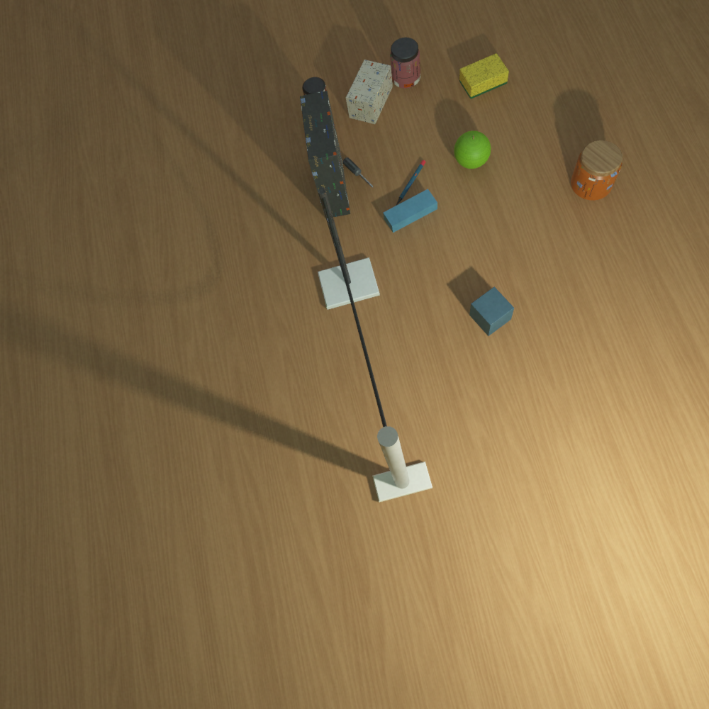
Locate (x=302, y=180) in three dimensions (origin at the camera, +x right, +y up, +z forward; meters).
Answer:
(-0.123, 0.412, 1.517)

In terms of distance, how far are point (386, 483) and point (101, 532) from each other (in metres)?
0.581

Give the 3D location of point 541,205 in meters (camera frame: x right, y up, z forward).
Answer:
(0.413, 0.330, 1.418)

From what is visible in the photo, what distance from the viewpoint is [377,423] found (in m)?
1.294

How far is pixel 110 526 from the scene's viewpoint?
50.71 inches

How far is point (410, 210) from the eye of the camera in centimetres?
142.1

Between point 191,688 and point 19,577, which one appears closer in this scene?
point 191,688

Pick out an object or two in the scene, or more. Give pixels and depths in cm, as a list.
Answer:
- pen (411,181): 146.9 cm
- box (325,150): 127.6 cm

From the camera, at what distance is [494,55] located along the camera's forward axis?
1524 mm

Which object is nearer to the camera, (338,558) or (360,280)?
(338,558)

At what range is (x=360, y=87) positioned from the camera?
1.501m

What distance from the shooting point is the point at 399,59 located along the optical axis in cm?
148.6

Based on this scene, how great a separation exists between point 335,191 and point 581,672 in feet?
3.390

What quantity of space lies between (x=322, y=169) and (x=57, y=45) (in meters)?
1.006

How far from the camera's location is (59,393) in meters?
1.402

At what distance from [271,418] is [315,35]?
102.4 cm

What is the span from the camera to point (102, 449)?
134.6 cm
